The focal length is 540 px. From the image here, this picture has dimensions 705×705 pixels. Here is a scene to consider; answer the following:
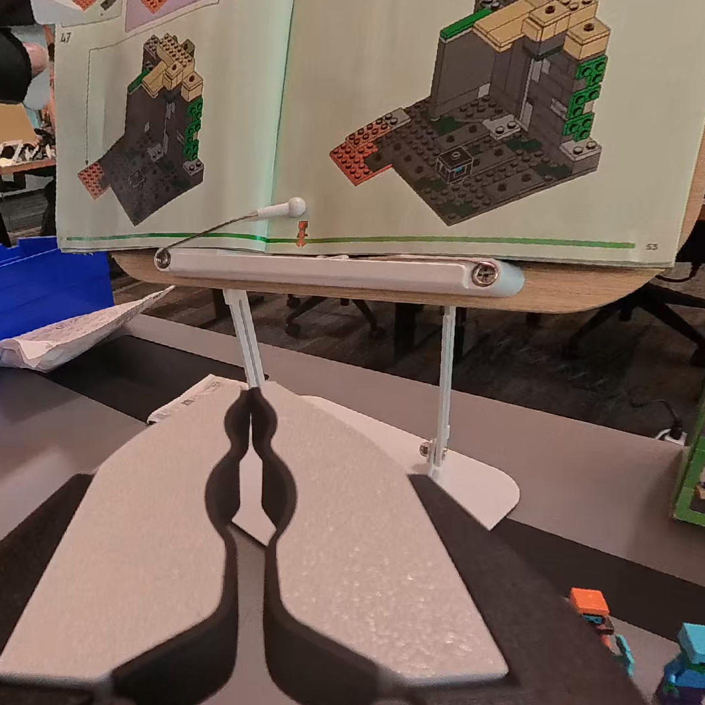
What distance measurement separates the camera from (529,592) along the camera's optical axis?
0.250 feet

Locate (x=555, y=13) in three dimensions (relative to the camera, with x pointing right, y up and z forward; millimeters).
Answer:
(80, 140, 271)

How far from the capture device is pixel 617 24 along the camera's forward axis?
264 millimetres

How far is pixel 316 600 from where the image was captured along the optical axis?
69mm

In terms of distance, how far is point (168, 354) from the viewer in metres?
0.62

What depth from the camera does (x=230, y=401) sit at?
0.372 ft

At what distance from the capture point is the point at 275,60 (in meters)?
0.32

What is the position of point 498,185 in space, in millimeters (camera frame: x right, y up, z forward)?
(61, 72, 272)

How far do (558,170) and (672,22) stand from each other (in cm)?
6.3

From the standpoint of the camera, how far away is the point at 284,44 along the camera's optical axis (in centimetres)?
31.7

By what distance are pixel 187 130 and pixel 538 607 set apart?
1.068ft

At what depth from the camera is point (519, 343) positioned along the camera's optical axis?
7.647ft

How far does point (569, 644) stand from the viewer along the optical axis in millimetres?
69

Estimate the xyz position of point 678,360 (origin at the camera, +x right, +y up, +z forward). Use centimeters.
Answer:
(110.7, -5.7, 215.7)

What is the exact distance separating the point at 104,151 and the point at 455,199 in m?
0.24
